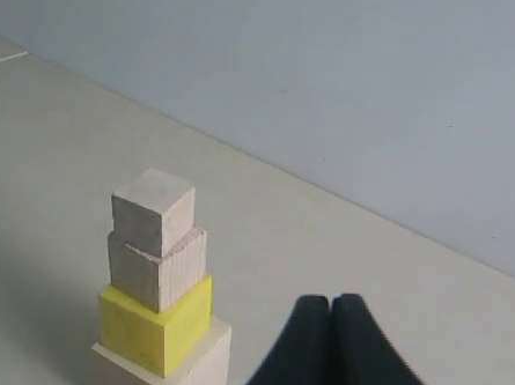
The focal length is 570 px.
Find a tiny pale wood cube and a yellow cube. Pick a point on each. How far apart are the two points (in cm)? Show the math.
Tiny pale wood cube: at (152, 207), depth ~ 37.4 cm
Yellow cube: at (152, 339), depth ~ 42.3 cm
Offset across the image ~ 10.1 cm
Depth offset = 42.3 - 37.4 = 4.9 cm
Total distance = sqrt(offset across the image**2 + depth offset**2) = sqrt(10.1**2 + 4.9**2) = 11.2 cm
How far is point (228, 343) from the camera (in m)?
0.50
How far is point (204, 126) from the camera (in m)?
0.90
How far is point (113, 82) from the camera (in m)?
0.97
